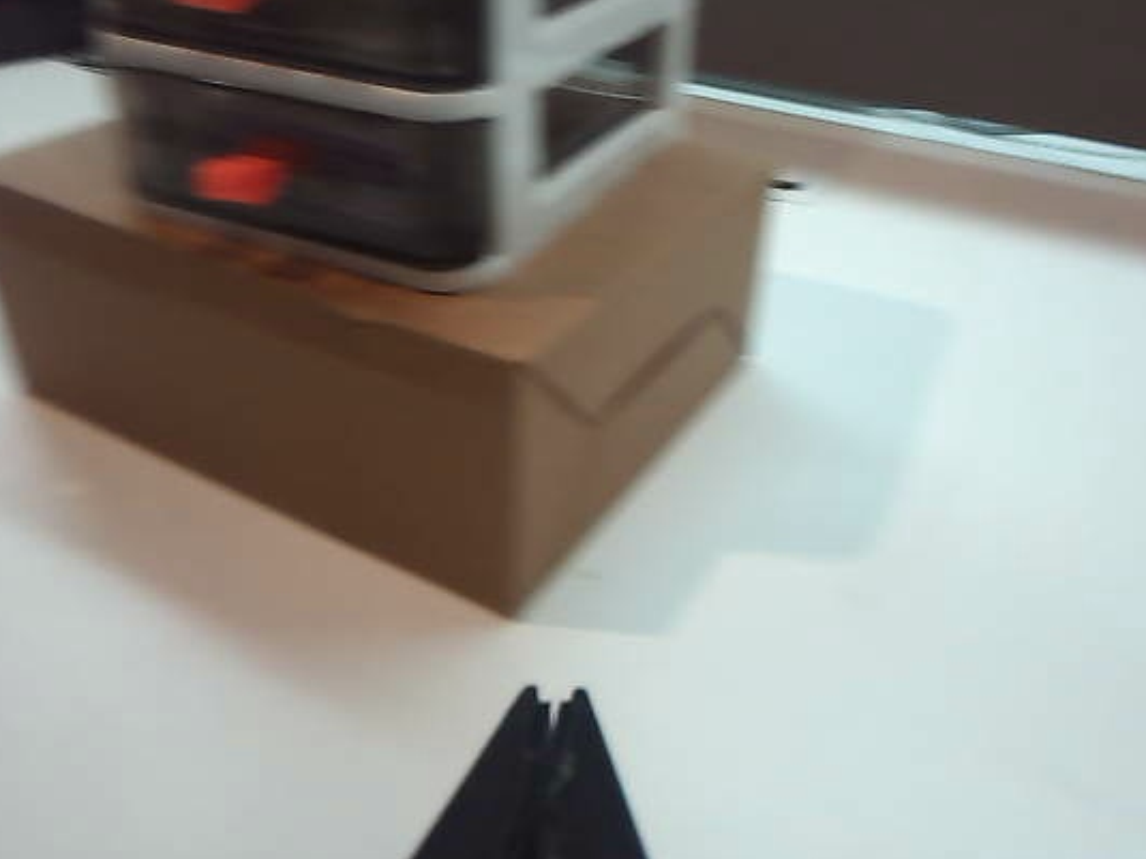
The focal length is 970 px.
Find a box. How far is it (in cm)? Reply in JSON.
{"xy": [453, 433], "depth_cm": 26.5}
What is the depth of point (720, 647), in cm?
28.8
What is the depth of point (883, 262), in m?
0.51
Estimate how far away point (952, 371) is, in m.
0.42
